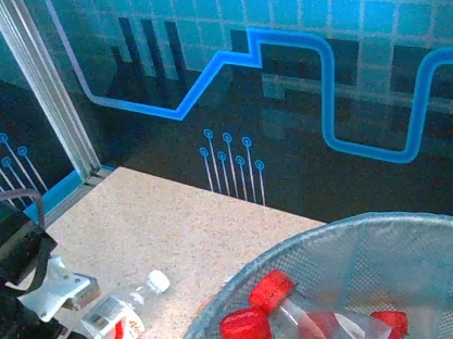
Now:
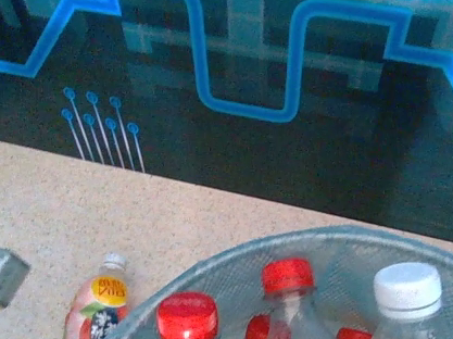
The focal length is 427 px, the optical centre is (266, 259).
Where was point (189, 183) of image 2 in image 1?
[305, 217]
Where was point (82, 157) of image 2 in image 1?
[211, 189]
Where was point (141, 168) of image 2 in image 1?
[262, 201]
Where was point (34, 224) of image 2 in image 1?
[166, 245]
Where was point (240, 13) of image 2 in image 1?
[370, 63]
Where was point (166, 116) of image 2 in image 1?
[291, 155]
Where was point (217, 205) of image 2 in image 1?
hidden
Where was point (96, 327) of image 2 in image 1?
out of view
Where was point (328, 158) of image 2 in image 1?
[446, 199]
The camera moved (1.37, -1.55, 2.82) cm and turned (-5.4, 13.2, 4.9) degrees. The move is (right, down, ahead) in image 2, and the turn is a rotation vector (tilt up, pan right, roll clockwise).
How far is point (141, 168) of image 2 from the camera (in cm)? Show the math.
Same point in image 1: (262, 201)
Lens distortion: small
With the camera's turn undone = (262, 201) rotated by (5.4, -13.2, -4.9) degrees = (154, 162)
Disparity in x = 154 - 141 = 13 px
Pixels from centre = 154 - 266 = -112 px
Depth = (focal length · move right - pixels from centre · move ahead) / disparity = (427 · 1.37 - (-112) · 2.82) / 13 = (584.99 - (-315.84)) / 13 = 900.83 / 13 = 69.3 cm
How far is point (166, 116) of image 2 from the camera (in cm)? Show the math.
Same point in image 1: (291, 155)
Lens distortion: small
With the camera's turn undone = (291, 155) rotated by (5.4, -13.2, -4.9) degrees = (180, 112)
Disparity in x = 180 - 166 = 14 px
Pixels from centre = 180 - 266 = -86 px
Depth = (focal length · move right - pixels from centre · move ahead) / disparity = (427 · 1.37 - (-86) · 2.82) / 14 = (584.99 - (-242.52)) / 14 = 827.51 / 14 = 59.1 cm
